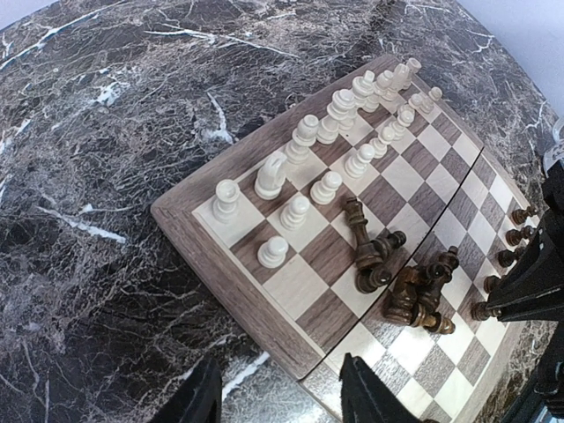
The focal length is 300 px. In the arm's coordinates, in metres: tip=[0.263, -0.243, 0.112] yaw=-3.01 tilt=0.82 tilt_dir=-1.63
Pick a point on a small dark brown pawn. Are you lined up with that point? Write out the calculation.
Small dark brown pawn: at (520, 215)
Going straight down, the gripper lands at: (250, 351)
Gap right in the picture: about 0.257 m
Gap up in the picture: about 0.096 m
Picture right, in the arm's axes = (cos(yaw), sin(yaw)) = (cos(-3.01), sin(-3.01)) = (-0.991, -0.131)
Picture up, in the arm's axes = (-sin(yaw), cos(yaw)) = (0.131, -0.991)
Move = gap right * picture right + gap up * picture up = 0.257 * (-0.991, -0.131) + 0.096 * (0.131, -0.991) = (-0.242, -0.129) m
Target = tip + move = (0.263, -0.243) + (-0.242, -0.129) = (0.021, -0.372) m
Length of the move = sqrt((-0.242)^2 + (-0.129)^2) = 0.274 m
Lined up (within 0.02 m)? 0.274 >= 0.02, so no
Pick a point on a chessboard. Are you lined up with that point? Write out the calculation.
Chessboard: at (435, 189)
Going straight down, the gripper lands at: (250, 351)
Gap right in the picture: about 0.148 m
Gap up in the picture: about 0.117 m
Picture right, in the arm's axes = (cos(yaw), sin(yaw)) = (cos(-3.01), sin(-3.01)) = (-0.991, -0.131)
Picture up, in the arm's axes = (-sin(yaw), cos(yaw)) = (0.131, -0.991)
Move = gap right * picture right + gap up * picture up = 0.148 * (-0.991, -0.131) + 0.117 * (0.131, -0.991) = (-0.131, -0.135) m
Target = tip + move = (0.263, -0.243) + (-0.131, -0.135) = (0.132, -0.378) m
Length of the move = sqrt((-0.131)^2 + (-0.135)^2) = 0.188 m
Lined up (within 0.02 m)? 0.188 >= 0.02, so no
